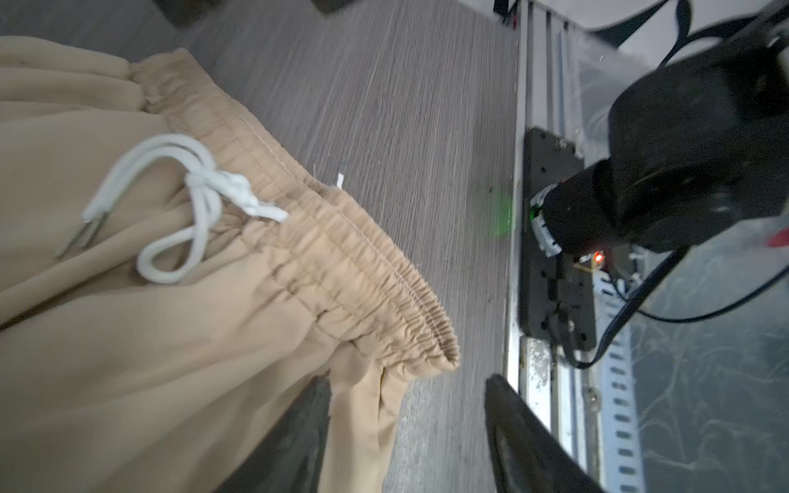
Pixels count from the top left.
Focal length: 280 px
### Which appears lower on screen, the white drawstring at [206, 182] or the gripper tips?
The gripper tips.

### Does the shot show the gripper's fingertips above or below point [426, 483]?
Above.

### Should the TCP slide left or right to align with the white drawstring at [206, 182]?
Left.

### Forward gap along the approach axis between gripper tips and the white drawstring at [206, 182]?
73 mm.

